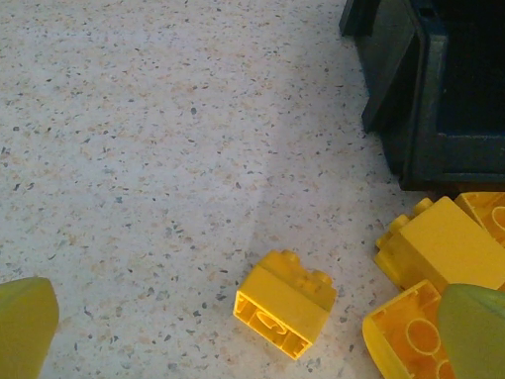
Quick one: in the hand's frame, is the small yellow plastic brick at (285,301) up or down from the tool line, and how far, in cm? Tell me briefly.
Go 3.3 cm down.
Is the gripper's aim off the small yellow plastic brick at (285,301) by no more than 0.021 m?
no
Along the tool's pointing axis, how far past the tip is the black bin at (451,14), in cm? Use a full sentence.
Along where the gripper points, the separation between its tips and the black bin at (451,14) is 24.9 cm.
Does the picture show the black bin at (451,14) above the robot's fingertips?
Yes.
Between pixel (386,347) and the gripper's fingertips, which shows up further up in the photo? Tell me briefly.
In the photo, the gripper's fingertips appear further up.
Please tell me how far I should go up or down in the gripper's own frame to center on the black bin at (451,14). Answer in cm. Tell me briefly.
You'd move 4.0 cm up.
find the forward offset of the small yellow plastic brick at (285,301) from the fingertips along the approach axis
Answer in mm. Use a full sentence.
Along the gripper's pointing direction, the small yellow plastic brick at (285,301) lies ahead of the fingertips by 32 mm.
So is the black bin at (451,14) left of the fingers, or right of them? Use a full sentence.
Horizontally, the black bin at (451,14) is offset from the gripper to the right.
